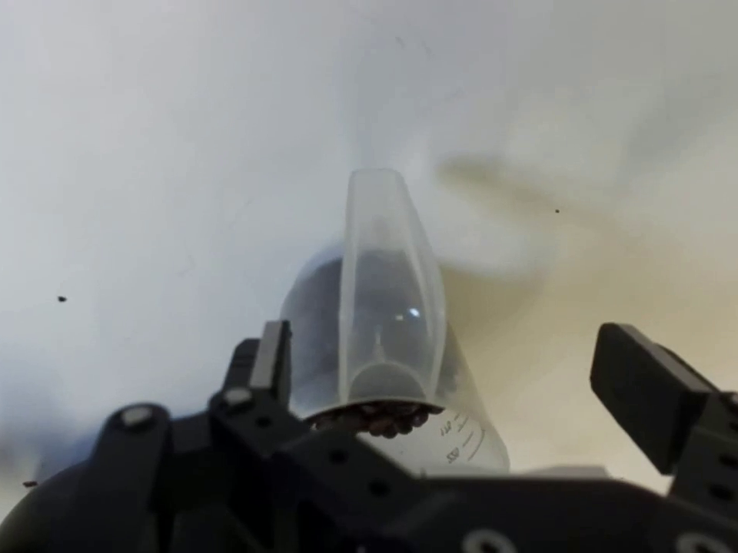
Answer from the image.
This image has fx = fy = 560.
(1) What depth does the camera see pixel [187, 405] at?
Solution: 0.281 m.
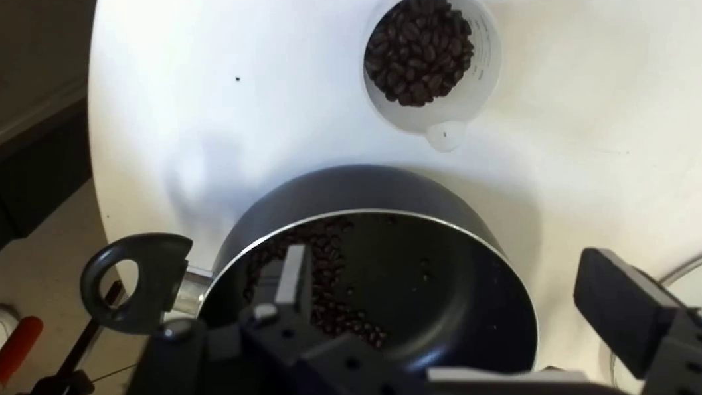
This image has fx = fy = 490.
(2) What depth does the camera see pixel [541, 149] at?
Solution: 0.399 m.
